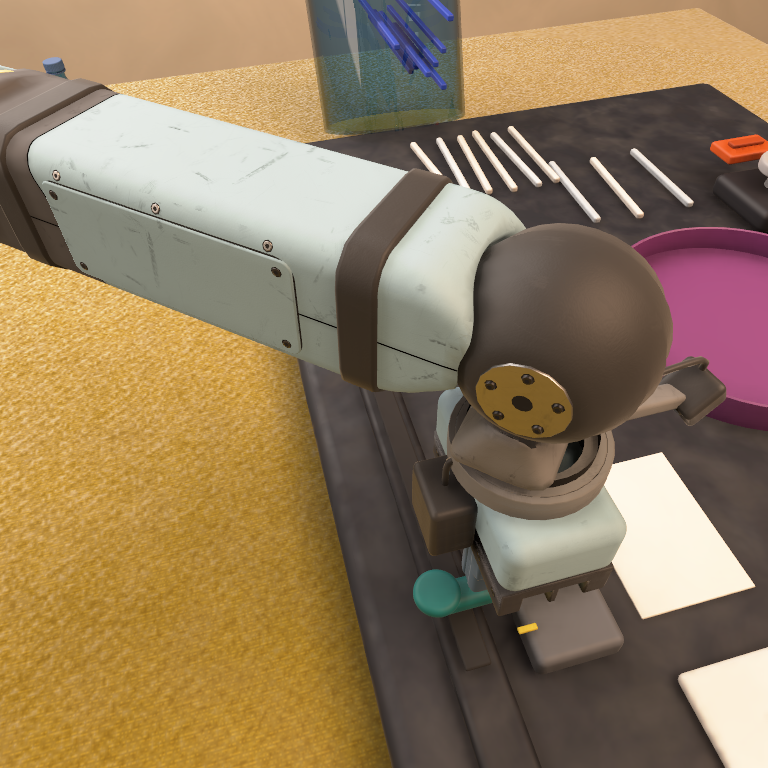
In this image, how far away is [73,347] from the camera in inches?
25.14

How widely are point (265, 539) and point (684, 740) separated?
30.3 centimetres

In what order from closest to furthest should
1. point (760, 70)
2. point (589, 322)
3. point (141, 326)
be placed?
point (589, 322)
point (141, 326)
point (760, 70)

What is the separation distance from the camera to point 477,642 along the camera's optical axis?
0.36m

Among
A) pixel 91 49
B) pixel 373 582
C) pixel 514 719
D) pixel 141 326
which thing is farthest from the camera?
pixel 91 49

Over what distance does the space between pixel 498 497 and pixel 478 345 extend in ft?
0.24

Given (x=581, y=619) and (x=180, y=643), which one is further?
(x=180, y=643)

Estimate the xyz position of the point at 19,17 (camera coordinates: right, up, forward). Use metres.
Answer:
(-1.112, 1.118, 1.903)

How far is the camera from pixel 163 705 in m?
0.41

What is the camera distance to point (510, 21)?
7.480ft

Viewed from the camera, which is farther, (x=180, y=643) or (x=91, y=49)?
(x=91, y=49)

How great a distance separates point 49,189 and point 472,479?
8.02 inches

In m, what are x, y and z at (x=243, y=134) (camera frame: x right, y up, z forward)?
(-0.057, 0.101, 0.251)

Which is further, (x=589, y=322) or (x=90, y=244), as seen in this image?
(x=90, y=244)

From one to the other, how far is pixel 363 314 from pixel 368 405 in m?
0.29

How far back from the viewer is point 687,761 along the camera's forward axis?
33.5 centimetres

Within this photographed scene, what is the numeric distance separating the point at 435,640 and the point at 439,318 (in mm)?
257

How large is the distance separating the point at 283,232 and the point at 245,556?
329mm

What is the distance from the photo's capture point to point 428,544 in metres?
0.29

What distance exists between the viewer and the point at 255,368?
610 mm

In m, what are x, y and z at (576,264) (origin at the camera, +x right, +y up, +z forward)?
(0.059, 0.036, 0.191)

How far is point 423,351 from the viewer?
212 millimetres

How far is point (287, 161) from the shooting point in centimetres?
23.8
